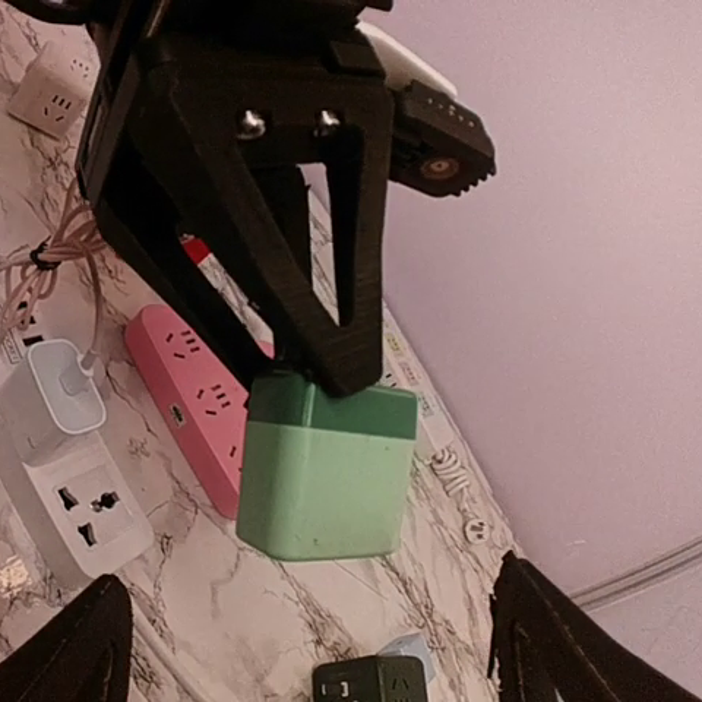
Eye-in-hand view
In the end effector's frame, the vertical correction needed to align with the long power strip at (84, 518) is 0.076 metres down.
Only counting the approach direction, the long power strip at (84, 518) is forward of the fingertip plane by 0.094 metres.
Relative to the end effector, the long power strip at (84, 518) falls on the left.
